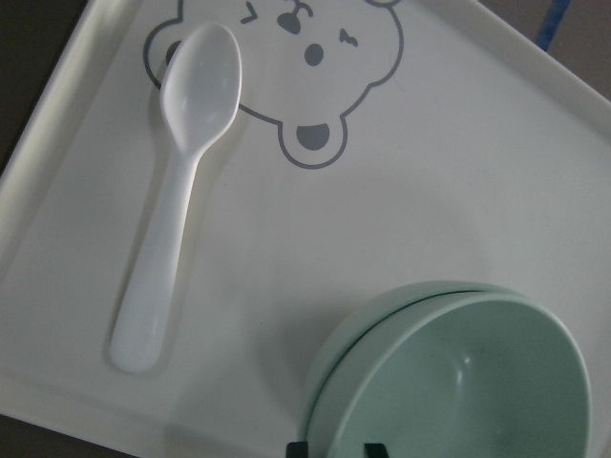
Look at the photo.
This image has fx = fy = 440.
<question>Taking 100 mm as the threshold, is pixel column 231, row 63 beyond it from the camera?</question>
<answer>yes</answer>
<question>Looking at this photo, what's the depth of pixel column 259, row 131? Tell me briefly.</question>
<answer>Looks like 211 mm.</answer>
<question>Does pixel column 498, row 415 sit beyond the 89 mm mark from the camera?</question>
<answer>yes</answer>
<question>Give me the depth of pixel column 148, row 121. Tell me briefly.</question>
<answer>About 198 mm.</answer>
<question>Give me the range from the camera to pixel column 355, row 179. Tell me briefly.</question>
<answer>225 mm from the camera.</answer>
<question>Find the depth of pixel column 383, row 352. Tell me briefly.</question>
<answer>173 mm.</answer>
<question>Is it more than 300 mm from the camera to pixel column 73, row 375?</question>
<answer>no</answer>
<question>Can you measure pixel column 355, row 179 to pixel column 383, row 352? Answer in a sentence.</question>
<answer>It comes to 90 mm.</answer>
